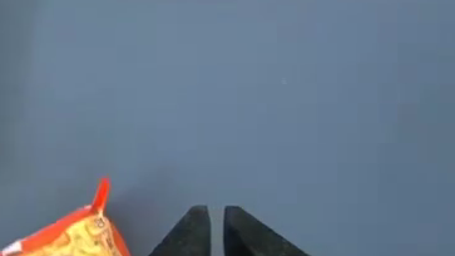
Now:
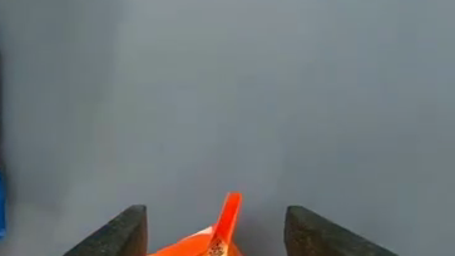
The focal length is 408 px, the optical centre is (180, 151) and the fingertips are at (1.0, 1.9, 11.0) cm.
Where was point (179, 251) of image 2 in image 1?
[71, 217]
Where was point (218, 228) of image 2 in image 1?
[96, 201]
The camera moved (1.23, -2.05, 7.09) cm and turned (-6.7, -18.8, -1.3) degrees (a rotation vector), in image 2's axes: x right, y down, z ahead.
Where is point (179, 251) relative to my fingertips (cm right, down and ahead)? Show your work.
Same point in image 1: (71, 217)
Lens distortion: small
Without the rotation = (71, 217) rotated by (6.7, 18.8, 1.3) degrees = (207, 166)
Disparity in y = 166 - 251 = -85 px
Pixels from centre = 166 - 151 = 15 px
Depth = (focal length · move down - pixels from centre · move ahead) / disparity = (408 · (-2.05) - 15 · 7.09) / (-85) = (-836.4 - 106.35) / (-85) = -942.75 / (-85) = 11.1 cm
Right of the camera = (x - centre x) · depth / focal length = (179 - 180) · 11.1 / 408 = 0.0 cm
Down from the camera = (y - centre y) · depth / focal length = (251 - 151) · 11.1 / 408 = 2.7 cm
From the fingertips = (right, down, depth) - fingertips = (0.0, 2.7, 11.1) - (1.0, 1.9, 11.0) = (-1.0, 0.8, 0.1) cm
Would closing now pinch that exact spot? yes
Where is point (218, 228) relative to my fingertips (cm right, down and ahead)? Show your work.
Same point in image 1: (96, 201)
Lens distortion: small
Without the rotation = (96, 201) rotated by (6.7, 18.8, 1.3) degrees = (231, 152)
Disparity in y = 152 - 228 = -76 px
Pixels from centre = 152 - 151 = 1 px
Depth = (focal length · move down - pixels from centre · move ahead) / disparity = (408 · (-2.05) - 1 · 7.09) / (-76) = (-836.4 - 7.09) / (-76) = -843.49 / (-76) = 11.1 cm
Right of the camera = (x - centre x) · depth / focal length = (218 - 180) · 11.1 / 408 = 1.0 cm
Down from the camera = (y - centre y) · depth / focal length = (228 - 151) · 11.1 / 408 = 2.1 cm
From the fingertips = (right, down, depth) - fingertips = (1.0, 2.1, 11.1) - (1.0, 1.9, 11.0) = (0.0, 0.2, 0.1) cm
Would closing now pinch that exact spot? yes
